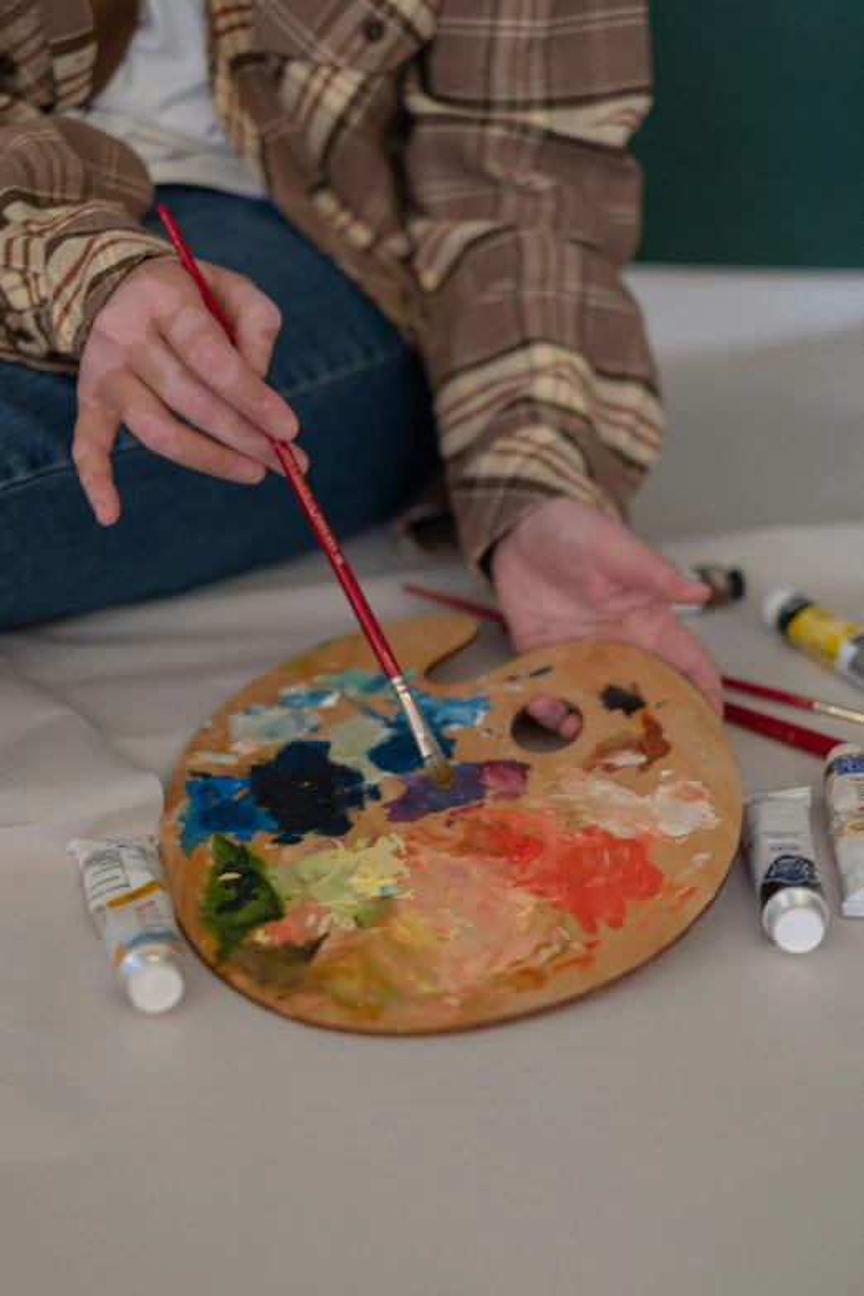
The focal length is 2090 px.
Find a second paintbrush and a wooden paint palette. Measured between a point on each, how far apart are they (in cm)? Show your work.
Second paintbrush: pixel (331, 553), depth ≈ 81.0 cm
Wooden paint palette: pixel (456, 859), depth ≈ 77.8 cm
Gap in the image plane ≈ 12.5 cm
Depth gap = 81.0 - 77.8 = 3.2 cm
Total distance = sqrt(gap in the image plane^2 + depth gap^2) = sqrt(12.5^2 + 3.2^2) = 12.9 cm
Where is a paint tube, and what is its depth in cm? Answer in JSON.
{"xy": [785, 868], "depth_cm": 76.8}
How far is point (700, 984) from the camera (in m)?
0.756
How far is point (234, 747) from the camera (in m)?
0.848
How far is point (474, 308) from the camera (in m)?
0.995
